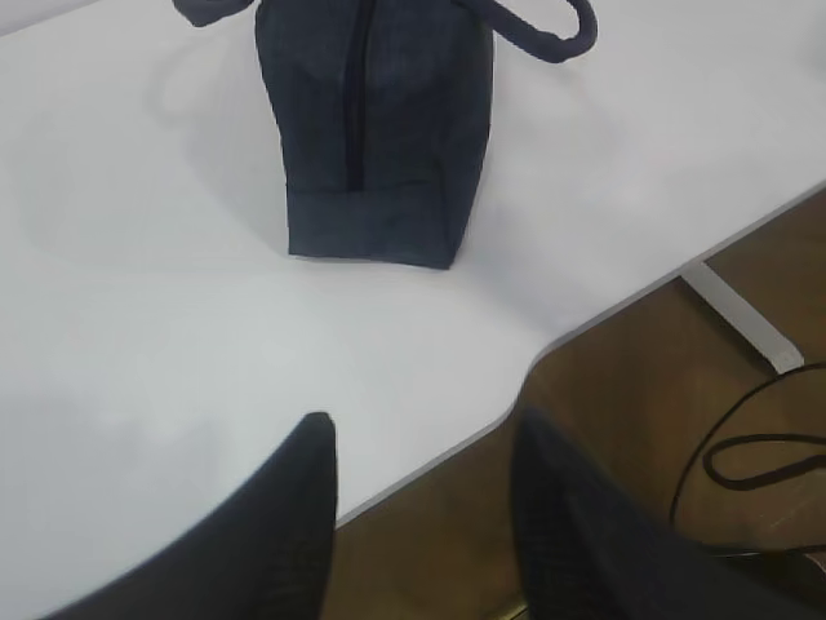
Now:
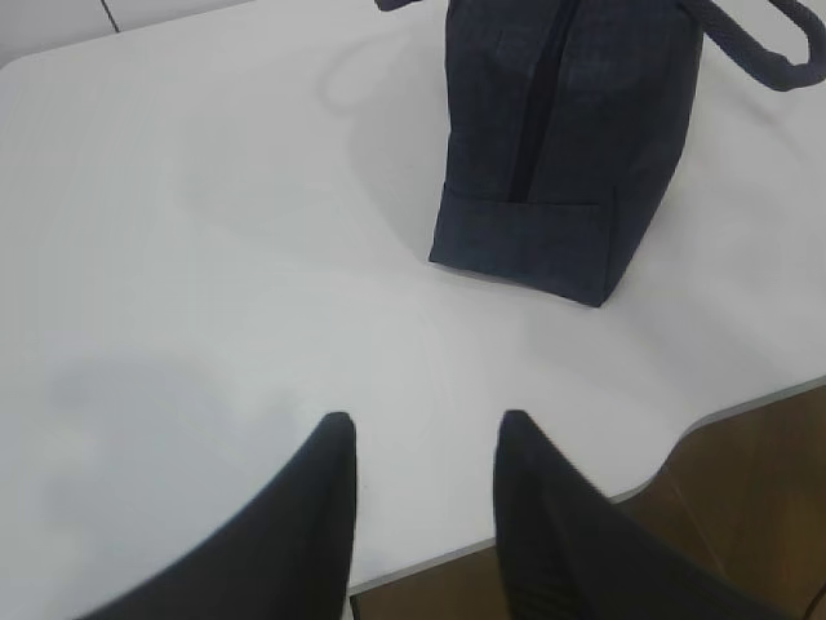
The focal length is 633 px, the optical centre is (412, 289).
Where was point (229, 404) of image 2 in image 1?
[120, 430]
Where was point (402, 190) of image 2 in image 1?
[250, 191]
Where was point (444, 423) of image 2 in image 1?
[330, 400]
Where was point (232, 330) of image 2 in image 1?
[108, 358]
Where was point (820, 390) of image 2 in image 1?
[635, 301]
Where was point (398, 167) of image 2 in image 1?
[242, 169]
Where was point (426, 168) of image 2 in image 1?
[270, 166]
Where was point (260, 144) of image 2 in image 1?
[95, 167]
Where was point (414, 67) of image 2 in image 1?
[239, 67]
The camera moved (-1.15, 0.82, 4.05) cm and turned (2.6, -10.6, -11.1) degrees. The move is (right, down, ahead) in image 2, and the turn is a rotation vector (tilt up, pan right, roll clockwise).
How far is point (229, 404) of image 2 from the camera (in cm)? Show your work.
Match in image 1: (120, 430)
Lens distortion: small
With the camera's turn undone = (120, 430) rotated by (-2.6, 10.6, 11.1) degrees = (227, 405)
Disparity in x = 227 - 229 = -2 px, too small to triangulate
Depth ~ 42.0 cm
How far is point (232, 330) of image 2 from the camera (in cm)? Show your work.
Match in image 1: (108, 358)
Lens distortion: small
With the camera's turn undone = (108, 358) rotated by (-2.6, 10.6, 11.1) degrees = (231, 336)
Disparity in y = 336 - 330 = 6 px, too small to triangulate
Depth ~ 45.6 cm
